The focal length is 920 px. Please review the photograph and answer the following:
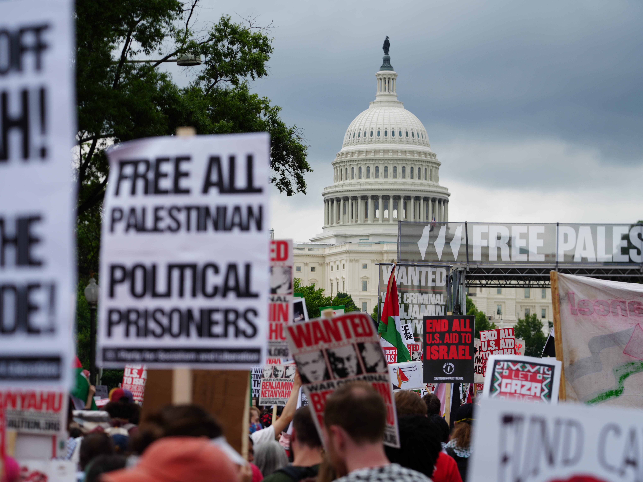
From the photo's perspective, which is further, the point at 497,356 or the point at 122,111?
the point at 122,111

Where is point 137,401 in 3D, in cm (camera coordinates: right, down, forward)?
(-206, 180, 1022)

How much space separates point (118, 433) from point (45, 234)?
3512mm

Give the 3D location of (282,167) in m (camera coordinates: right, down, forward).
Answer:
(-0.91, -1.73, 21.53)

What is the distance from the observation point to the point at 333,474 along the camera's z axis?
3822mm

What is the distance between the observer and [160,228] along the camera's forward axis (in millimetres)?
3689

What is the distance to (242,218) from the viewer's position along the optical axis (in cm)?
372

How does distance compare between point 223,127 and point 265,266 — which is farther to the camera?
point 223,127

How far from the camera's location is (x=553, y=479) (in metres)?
2.73

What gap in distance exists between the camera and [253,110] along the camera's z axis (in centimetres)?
1984

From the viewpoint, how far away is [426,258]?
26696 mm

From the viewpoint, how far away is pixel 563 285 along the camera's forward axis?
7.51m

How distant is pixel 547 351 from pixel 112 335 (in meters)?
7.42

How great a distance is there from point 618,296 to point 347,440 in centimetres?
491

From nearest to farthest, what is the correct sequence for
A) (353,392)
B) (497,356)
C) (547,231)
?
1. (353,392)
2. (497,356)
3. (547,231)

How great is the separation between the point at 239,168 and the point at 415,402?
2375 mm

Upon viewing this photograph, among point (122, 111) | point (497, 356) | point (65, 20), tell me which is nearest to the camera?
point (65, 20)

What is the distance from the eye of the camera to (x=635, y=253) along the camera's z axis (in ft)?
90.6

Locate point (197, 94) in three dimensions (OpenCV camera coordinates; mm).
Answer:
(-2520, -2971, 18554)

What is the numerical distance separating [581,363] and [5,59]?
5.80m

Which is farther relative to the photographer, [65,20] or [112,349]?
[112,349]

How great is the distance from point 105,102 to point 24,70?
1200cm

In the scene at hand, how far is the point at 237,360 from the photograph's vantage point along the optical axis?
3612 millimetres
